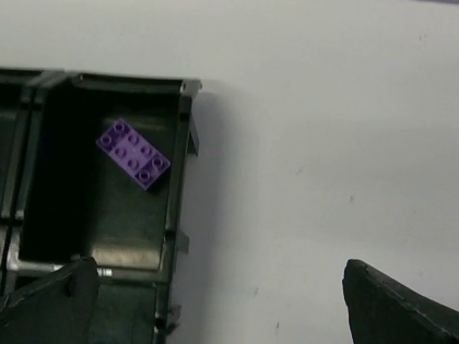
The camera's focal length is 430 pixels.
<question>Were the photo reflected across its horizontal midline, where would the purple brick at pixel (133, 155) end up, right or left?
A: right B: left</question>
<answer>B</answer>
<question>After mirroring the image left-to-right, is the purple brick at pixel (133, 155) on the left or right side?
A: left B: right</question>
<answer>B</answer>
